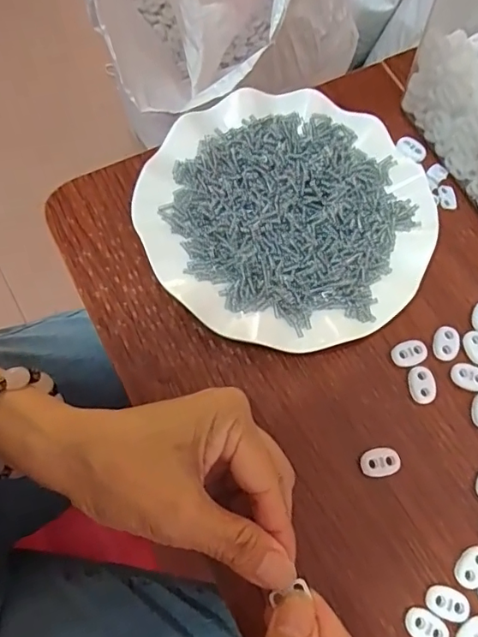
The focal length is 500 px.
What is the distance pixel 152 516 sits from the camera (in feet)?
0.66

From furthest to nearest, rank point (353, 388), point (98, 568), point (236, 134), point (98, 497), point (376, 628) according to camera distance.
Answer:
point (98, 568)
point (236, 134)
point (353, 388)
point (376, 628)
point (98, 497)

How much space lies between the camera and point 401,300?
0.30 meters

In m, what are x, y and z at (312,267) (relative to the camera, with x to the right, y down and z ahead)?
(0.046, -0.032, 0.316)

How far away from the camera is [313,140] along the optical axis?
1.145ft

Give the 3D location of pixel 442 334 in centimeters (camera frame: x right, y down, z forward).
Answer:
(12.9, 1.0, 32.1)

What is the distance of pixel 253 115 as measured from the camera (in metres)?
0.35

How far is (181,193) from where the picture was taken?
327 millimetres

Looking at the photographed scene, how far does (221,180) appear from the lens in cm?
33.1

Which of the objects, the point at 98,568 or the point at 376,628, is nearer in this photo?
the point at 376,628

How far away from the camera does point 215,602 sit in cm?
39.5

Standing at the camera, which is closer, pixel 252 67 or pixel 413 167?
pixel 413 167

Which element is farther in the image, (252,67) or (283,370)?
(252,67)

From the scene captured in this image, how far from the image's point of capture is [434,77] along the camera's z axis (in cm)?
34.0

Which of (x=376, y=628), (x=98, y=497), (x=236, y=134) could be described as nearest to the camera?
(x=98, y=497)

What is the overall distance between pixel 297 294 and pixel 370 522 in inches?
5.43

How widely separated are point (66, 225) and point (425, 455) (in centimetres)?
26.7

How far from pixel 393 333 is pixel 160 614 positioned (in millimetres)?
275

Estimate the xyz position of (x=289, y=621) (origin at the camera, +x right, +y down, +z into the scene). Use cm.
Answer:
(2.1, 12.5, 20.8)

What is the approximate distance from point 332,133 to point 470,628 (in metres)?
0.31

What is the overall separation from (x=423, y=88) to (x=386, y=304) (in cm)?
16.3

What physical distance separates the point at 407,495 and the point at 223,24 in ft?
1.82

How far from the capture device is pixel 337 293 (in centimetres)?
31.0
